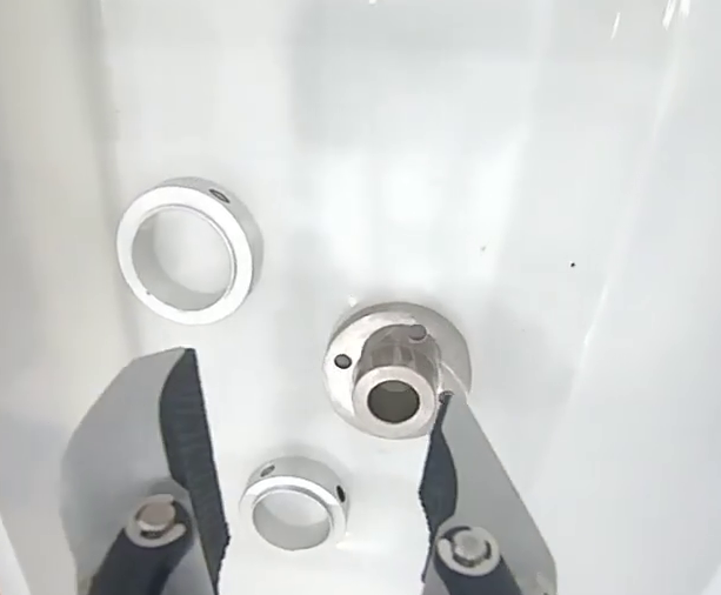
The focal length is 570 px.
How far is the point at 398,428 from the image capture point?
0.656ft

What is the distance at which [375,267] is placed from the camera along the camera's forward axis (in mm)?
206

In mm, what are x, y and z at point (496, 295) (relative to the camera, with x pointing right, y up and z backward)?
(48, 0, -205)

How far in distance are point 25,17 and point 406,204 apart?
0.14 m

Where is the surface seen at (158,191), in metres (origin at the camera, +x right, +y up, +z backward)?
(-0.067, 0.035, -0.191)

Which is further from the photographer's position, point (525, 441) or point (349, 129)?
point (525, 441)

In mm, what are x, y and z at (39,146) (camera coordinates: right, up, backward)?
(-114, 54, -202)

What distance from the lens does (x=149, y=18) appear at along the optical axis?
184 mm

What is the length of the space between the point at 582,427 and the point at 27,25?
0.790ft

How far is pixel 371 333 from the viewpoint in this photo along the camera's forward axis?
0.21m

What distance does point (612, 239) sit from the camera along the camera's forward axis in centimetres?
19.4

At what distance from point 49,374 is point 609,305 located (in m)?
0.23

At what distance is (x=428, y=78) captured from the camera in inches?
7.22

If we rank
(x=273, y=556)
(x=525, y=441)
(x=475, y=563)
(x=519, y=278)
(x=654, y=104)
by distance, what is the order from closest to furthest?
(x=475, y=563)
(x=654, y=104)
(x=519, y=278)
(x=525, y=441)
(x=273, y=556)

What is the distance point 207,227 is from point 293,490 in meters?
0.11

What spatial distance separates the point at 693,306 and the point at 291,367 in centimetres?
14.4

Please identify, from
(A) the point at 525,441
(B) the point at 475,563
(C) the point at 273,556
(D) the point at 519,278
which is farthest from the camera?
(C) the point at 273,556

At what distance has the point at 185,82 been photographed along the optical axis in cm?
19.0

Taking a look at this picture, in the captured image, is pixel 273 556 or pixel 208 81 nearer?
pixel 208 81

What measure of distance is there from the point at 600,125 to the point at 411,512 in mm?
167

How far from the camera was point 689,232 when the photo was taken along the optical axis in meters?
0.19

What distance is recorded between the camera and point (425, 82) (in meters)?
0.18

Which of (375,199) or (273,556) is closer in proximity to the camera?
(375,199)
